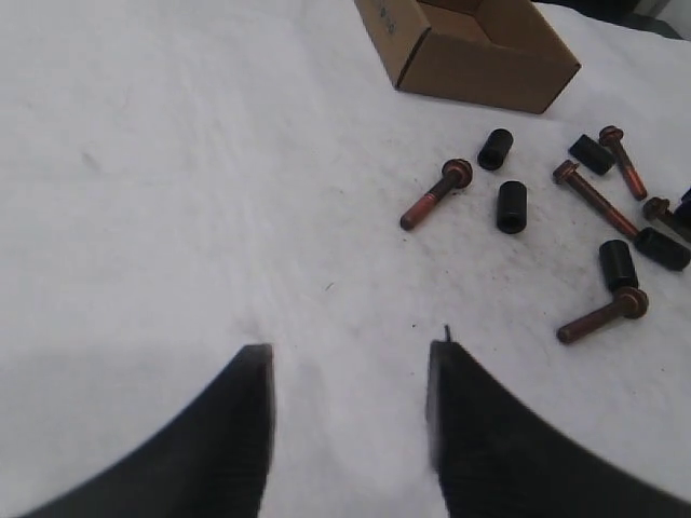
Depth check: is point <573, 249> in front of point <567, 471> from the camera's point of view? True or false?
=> false
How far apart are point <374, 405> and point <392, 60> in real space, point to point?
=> 27 centimeters
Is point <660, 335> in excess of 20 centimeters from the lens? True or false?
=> true
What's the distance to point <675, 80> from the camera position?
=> 66 centimeters
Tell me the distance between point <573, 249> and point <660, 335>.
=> 7 centimeters
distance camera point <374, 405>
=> 23 centimeters
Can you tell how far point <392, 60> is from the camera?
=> 40 centimeters
